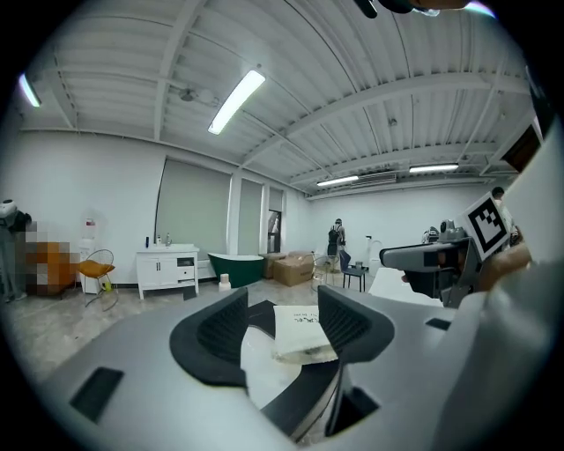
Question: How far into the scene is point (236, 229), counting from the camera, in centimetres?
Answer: 302.3 centimetres

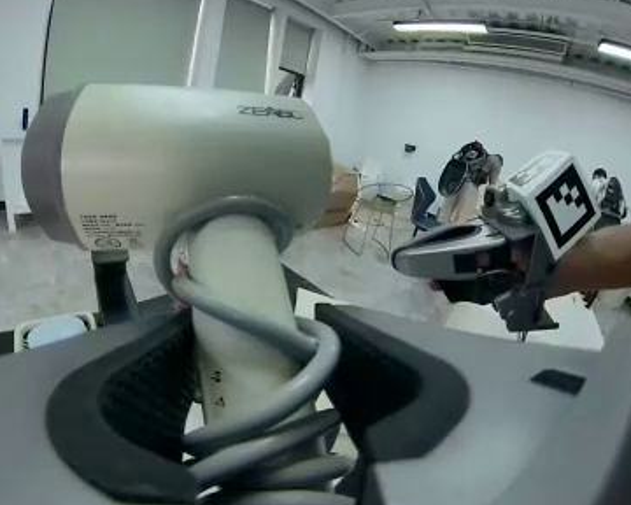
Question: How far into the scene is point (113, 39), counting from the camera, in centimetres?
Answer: 139.5 centimetres

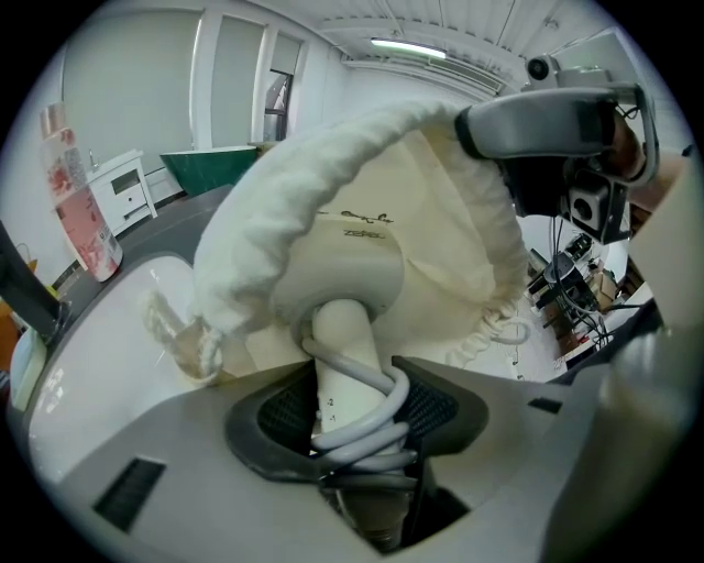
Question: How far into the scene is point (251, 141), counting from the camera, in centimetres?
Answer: 192.7 centimetres

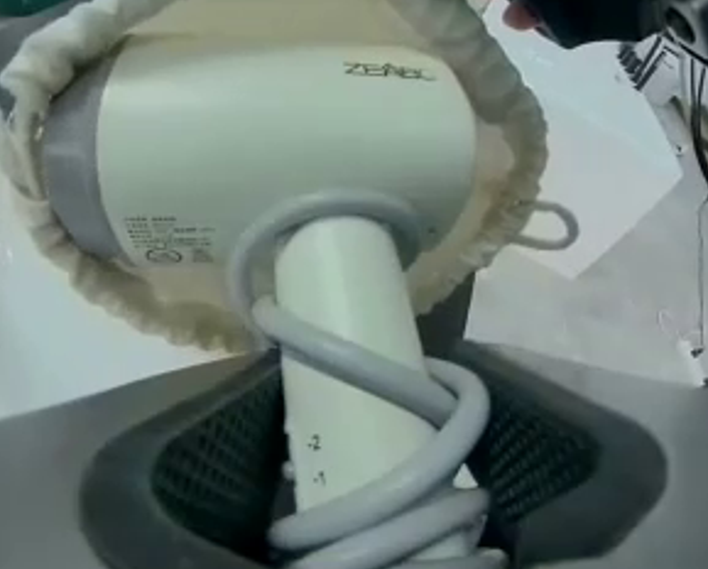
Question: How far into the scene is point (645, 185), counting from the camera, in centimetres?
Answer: 88.8 centimetres

